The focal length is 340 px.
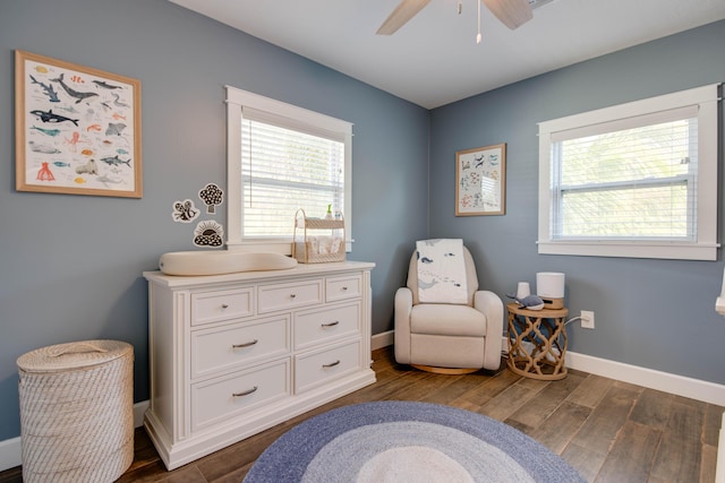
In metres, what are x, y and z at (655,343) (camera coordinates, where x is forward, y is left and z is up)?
(2.41, -2.08, -0.72)

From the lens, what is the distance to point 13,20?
1580 millimetres

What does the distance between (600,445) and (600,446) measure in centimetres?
1

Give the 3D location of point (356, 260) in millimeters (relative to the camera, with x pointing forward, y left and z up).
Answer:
(3051, 56, -173)

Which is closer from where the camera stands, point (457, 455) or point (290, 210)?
point (457, 455)

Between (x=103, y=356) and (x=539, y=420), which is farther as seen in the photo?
(x=539, y=420)

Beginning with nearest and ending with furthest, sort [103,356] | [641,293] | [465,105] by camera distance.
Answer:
1. [103,356]
2. [641,293]
3. [465,105]

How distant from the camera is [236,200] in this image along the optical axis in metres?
2.28

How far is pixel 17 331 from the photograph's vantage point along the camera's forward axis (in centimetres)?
161

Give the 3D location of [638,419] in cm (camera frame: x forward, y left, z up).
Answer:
(202, -164, -106)

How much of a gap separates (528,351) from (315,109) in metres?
2.71

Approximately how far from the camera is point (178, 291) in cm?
161

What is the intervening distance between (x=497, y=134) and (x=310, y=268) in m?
2.26

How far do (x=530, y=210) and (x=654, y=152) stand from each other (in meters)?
0.91

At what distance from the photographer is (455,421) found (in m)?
1.93

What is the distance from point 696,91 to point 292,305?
9.71 feet

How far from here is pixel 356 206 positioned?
3.06m

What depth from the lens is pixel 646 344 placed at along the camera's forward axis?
96.3 inches

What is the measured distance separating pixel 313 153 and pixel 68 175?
5.08ft

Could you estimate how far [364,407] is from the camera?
82.7 inches

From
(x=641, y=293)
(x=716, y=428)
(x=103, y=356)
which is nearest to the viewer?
(x=103, y=356)

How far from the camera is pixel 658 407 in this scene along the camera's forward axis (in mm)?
2145

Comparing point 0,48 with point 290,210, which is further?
point 290,210
